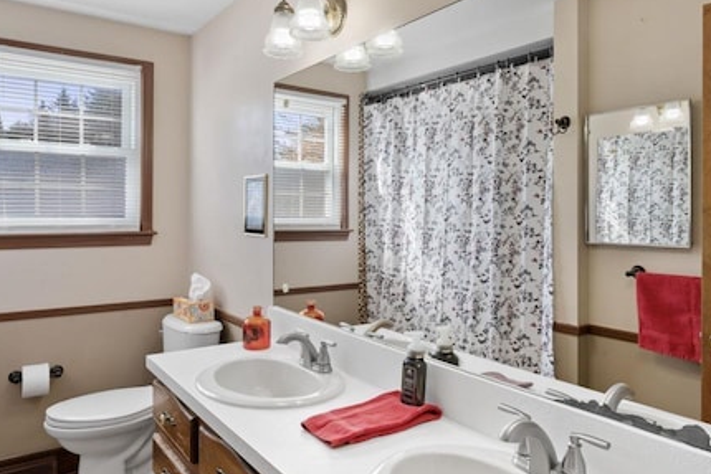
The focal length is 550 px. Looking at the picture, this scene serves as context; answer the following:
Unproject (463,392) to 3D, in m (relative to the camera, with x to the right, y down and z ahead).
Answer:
(0.28, 0.41, 1.40)

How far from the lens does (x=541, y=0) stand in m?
1.36

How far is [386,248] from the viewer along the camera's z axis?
1869 millimetres

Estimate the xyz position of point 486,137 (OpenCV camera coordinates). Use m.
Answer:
(0.36, -0.27, 1.52)

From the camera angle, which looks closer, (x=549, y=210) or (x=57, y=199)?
(x=549, y=210)

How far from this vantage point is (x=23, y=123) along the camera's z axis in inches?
109

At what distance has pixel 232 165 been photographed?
2740 mm

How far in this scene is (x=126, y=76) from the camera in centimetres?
306

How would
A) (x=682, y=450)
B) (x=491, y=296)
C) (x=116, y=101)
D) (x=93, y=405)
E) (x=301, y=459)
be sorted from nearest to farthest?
(x=682, y=450)
(x=301, y=459)
(x=491, y=296)
(x=93, y=405)
(x=116, y=101)

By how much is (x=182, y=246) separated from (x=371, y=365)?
186 cm

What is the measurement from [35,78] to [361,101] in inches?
73.8

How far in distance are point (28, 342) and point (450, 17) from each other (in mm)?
2551

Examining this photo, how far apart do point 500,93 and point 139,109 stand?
2.29m

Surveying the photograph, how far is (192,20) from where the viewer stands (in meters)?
3.02

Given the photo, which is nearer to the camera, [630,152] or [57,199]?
[630,152]

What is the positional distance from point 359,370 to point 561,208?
87 cm

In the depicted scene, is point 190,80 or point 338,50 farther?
point 190,80

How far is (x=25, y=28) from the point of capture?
2.76 metres

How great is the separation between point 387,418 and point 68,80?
100 inches

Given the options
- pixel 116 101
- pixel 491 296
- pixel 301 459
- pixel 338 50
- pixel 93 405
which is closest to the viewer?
pixel 301 459

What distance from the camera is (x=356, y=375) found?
183 centimetres

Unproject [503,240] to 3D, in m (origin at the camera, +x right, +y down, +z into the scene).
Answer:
(0.40, 0.01, 1.47)

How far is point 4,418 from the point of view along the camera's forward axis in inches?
106
